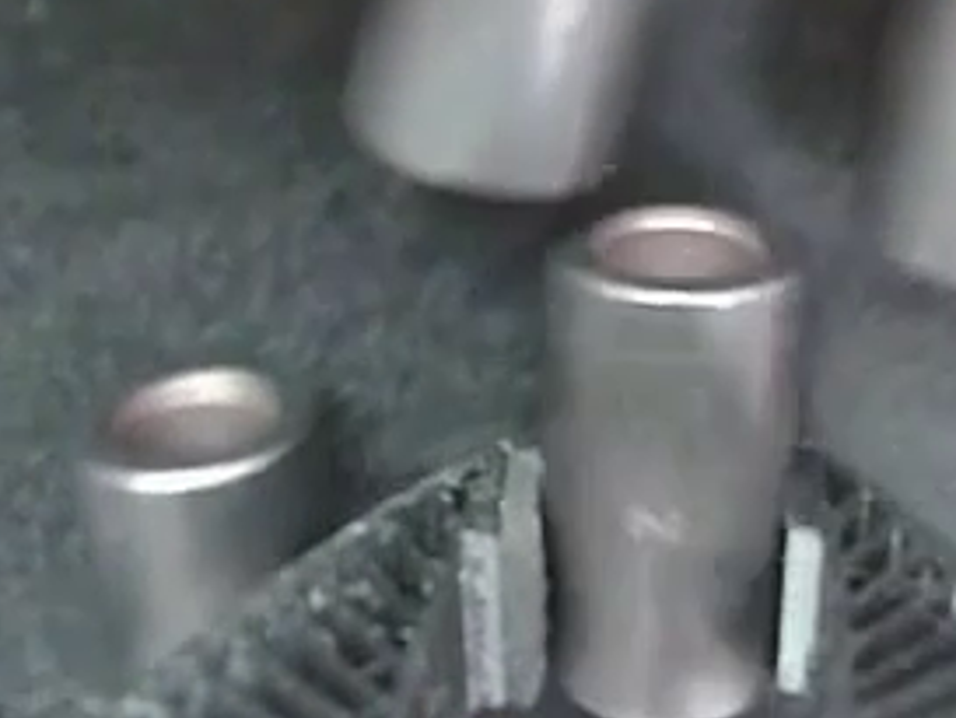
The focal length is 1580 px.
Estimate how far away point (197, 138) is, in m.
0.133
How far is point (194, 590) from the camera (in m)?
0.128
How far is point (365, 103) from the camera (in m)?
0.108
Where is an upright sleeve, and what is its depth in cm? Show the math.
Position in the image: (674, 383)
Opposite edges: (547, 466), (785, 471)
Size in pixels = sqrt((785 - 547)^2 + (471 - 466)^2) = 238 px
Actual size: about 1.8 cm
Distance from the camera = focal length * actual size / size in pixels = 1580 * 1.8 / 238 = 11.9 cm
